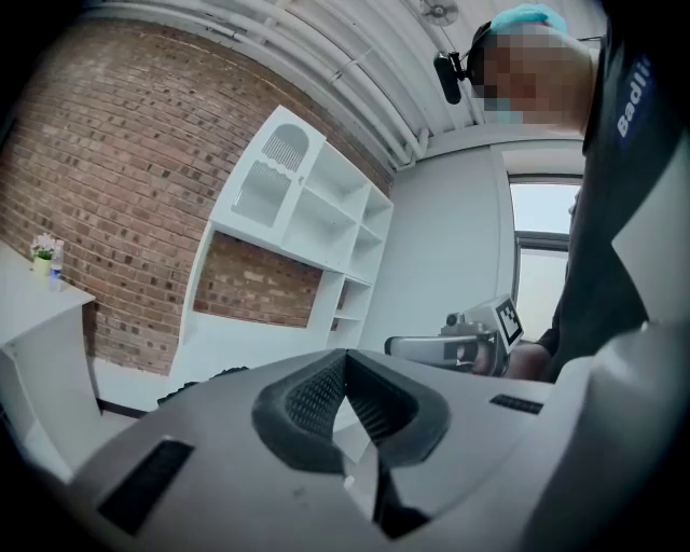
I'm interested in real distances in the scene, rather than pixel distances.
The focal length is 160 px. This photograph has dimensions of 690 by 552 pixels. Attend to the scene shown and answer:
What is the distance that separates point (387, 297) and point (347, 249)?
0.611 metres

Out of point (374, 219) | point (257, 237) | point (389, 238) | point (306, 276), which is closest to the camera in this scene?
point (257, 237)

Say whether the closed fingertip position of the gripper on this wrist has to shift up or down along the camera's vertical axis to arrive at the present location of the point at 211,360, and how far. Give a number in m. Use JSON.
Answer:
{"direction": "down", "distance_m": 0.393}

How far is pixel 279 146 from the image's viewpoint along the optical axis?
59.4cm

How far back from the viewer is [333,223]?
107.5 centimetres

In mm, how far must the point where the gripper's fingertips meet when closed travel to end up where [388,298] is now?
1280

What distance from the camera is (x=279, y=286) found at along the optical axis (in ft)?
3.270

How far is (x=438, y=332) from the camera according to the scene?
992mm

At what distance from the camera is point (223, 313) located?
0.779 meters

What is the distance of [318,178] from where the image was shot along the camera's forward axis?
1006 millimetres

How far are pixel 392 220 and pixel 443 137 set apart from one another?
1082 millimetres

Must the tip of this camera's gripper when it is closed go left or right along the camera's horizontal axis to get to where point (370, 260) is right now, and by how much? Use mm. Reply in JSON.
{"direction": "right", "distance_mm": 174}

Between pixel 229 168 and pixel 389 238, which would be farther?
pixel 389 238

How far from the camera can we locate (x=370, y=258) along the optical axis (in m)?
1.190

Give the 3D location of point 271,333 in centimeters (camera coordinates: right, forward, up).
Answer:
(-44.7, 88.9, -36.9)

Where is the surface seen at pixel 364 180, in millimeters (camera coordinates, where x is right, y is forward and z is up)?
(129, 1002, 619)

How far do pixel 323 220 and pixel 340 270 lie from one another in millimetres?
384

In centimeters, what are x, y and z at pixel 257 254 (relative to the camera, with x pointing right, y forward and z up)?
(-52.1, 88.3, 10.3)

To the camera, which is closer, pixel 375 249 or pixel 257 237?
pixel 257 237

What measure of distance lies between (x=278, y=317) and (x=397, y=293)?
3.009 feet

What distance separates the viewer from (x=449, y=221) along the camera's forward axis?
1.153m

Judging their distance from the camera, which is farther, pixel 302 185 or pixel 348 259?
pixel 348 259

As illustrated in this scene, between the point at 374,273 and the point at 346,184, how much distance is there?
67.2cm

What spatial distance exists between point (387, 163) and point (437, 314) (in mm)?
1624

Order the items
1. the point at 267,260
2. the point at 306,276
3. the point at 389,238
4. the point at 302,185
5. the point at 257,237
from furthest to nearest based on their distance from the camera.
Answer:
the point at 389,238, the point at 306,276, the point at 267,260, the point at 302,185, the point at 257,237

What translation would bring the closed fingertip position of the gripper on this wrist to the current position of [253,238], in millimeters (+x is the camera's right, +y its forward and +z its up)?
(-408, 534, 200)

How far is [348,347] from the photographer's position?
1.077m
